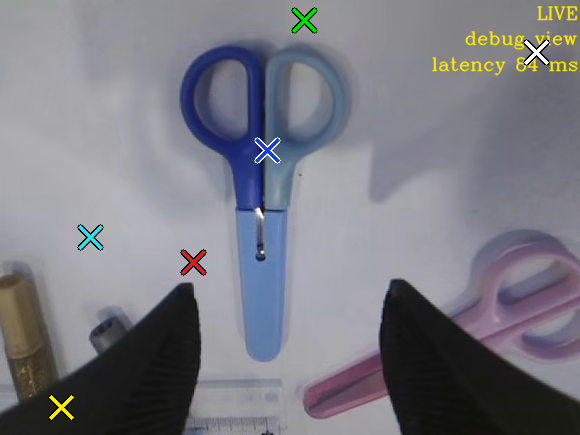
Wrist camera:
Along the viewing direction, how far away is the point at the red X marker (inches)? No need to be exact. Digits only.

7

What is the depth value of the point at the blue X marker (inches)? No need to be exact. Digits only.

6

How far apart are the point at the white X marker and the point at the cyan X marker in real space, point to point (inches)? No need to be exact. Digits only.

7

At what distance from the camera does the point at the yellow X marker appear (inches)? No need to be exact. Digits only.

3

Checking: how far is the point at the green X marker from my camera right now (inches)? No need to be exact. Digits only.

5

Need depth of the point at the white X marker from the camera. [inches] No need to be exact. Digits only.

5

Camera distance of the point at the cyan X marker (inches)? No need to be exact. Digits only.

7

